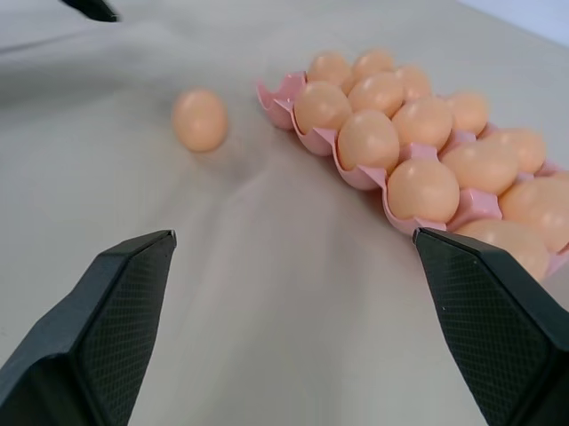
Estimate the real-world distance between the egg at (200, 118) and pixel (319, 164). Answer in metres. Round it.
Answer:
Around 0.09 m, point to point.
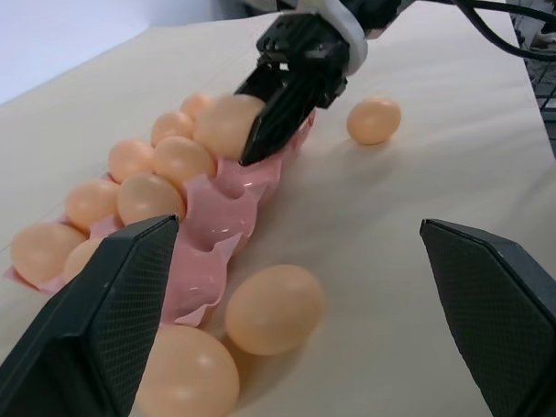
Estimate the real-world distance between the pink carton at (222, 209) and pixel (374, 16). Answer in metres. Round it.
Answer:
Around 0.17 m, point to point.
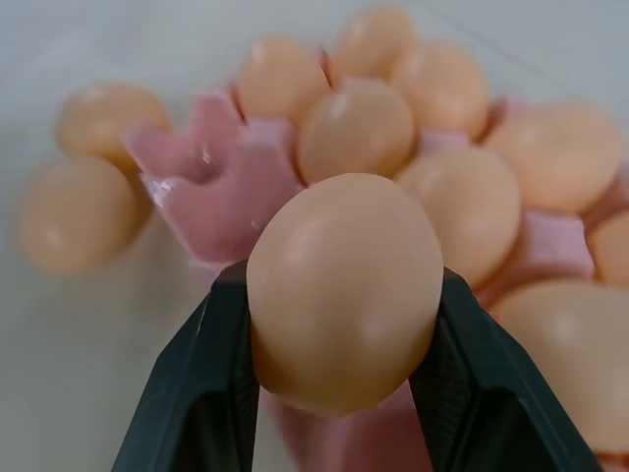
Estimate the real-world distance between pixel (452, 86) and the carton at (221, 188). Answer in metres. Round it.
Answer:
Around 0.09 m, point to point.
